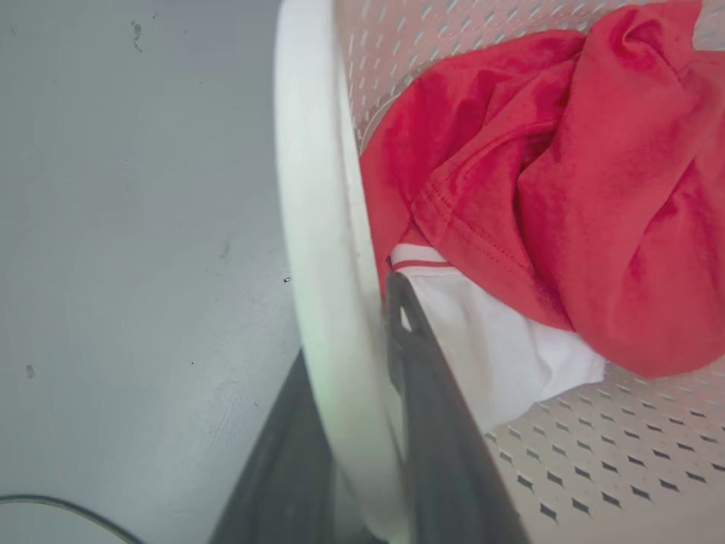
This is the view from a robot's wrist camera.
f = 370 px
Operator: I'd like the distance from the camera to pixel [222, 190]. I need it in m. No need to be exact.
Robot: It's about 0.21 m away.
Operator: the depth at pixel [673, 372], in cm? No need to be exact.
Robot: Looks like 18 cm.
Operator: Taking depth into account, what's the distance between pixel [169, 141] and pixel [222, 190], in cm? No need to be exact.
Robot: Best guess: 4 cm.
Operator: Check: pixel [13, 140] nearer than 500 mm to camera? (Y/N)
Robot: Y
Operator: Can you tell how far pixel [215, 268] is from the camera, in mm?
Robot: Its depth is about 209 mm.
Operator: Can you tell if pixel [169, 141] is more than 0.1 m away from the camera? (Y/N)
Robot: Y
